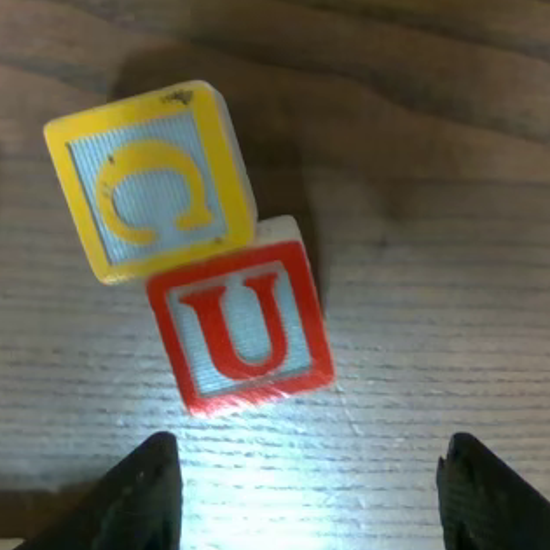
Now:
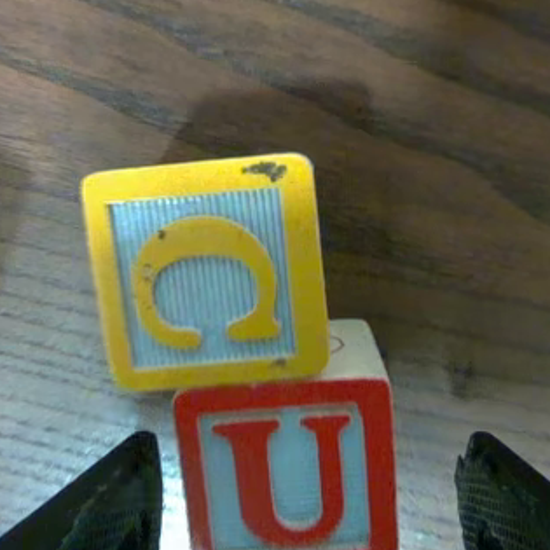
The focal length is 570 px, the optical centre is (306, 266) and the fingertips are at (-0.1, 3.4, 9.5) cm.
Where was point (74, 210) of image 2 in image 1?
[42, 168]
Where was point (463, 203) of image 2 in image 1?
[351, 108]
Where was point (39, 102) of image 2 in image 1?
out of view
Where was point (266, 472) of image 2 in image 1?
[224, 326]
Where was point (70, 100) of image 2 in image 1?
[20, 79]
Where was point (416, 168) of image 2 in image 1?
[308, 86]
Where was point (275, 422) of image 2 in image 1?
[223, 286]
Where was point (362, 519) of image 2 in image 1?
[303, 352]
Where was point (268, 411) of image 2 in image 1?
[216, 279]
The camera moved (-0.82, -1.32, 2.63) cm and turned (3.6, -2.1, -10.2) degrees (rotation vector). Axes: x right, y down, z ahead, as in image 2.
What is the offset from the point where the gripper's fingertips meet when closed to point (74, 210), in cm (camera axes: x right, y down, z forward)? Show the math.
In image 1: (42, 168)
Lens distortion: small
Corrected for the turn = (42, 168) rotated by (-3.6, 2.1, 10.2) degrees = (87, 164)
Parallax in y = 164 - 210 = -46 px
Pixels from centre = 164 - 266 = -102 px
Depth = (focal length * move down - pixels from centre * move ahead) / parallax = (570 * (-1.32) - (-102) * 2.63) / (-46) = (-752.4 - (-268.26)) / (-46) = -484.14 / (-46) = 10.5 cm
Right of the camera = (x - centre x) * depth / focal length = (74 - 306) * 10.5 / 570 = -4.3 cm
Down from the camera = (y - centre y) * depth / focal length = (210 - 266) * 10.5 / 570 = -1.0 cm
From the fingertips = (right, down, depth) - fingertips = (-4.3, -1.0, 10.5) - (-0.1, 3.4, 9.5) = (-4.2, -4.4, 1.0) cm
Between the fingers? no
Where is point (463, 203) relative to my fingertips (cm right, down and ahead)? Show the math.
In image 1: (351, 108)
Lens distortion: small
Corrected for the turn = (351, 108) rotated by (-3.6, 2.1, 10.2) degrees = (395, 157)
Parallax in x = 395 - 463 = -68 px
Pixels from centre = 395 - 306 = 89 px
Depth = (focal length * move right - pixels from centre * move ahead) / parallax = (570 * (-0.82) - 89 * 2.63) / (-68) = (-467.4 - 234.07) / (-68) = -701.47 / (-68) = 10.3 cm
Right of the camera = (x - centre x) * depth / focal length = (463 - 306) * 10.3 / 570 = 2.8 cm
Down from the camera = (y - centre y) * depth / focal length = (203 - 266) * 10.3 / 570 = -1.1 cm
From the fingertips = (right, down, depth) - fingertips = (2.8, -1.1, 10.3) - (-0.1, 3.4, 9.5) = (2.9, -4.5, 0.8) cm
Between the fingers? no
